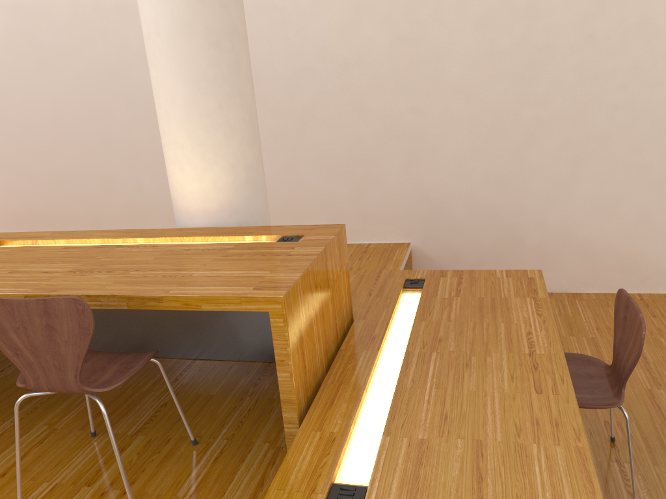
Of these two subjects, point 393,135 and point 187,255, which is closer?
point 187,255

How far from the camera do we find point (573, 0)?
3394 millimetres

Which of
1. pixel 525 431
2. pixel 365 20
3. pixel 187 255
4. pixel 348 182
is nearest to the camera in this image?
pixel 525 431

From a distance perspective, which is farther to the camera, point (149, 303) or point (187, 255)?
point (187, 255)

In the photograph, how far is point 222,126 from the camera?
7.74 feet

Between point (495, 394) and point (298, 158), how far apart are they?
2719 millimetres

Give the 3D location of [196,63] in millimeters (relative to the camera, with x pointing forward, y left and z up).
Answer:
(2268, 538, 730)

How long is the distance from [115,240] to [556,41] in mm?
2782

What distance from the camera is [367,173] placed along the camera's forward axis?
13.2 ft

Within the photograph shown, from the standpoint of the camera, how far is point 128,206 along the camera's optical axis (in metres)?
4.56

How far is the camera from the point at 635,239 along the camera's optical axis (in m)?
3.71

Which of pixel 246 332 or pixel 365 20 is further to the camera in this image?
pixel 365 20

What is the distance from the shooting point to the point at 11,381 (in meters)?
2.57

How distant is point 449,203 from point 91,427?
267 cm

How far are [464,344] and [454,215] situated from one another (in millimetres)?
2039

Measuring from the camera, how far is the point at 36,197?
4745mm

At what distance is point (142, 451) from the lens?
1.97m

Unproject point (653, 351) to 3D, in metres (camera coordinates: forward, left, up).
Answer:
(3.06, -1.70, -0.54)

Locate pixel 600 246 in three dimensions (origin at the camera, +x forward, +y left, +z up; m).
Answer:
(3.77, -1.75, 0.02)

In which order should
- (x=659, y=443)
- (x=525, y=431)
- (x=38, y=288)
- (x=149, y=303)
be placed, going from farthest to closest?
(x=659, y=443) > (x=38, y=288) > (x=149, y=303) > (x=525, y=431)

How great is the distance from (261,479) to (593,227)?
113 inches

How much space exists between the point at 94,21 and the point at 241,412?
10.9ft

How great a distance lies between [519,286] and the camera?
249cm
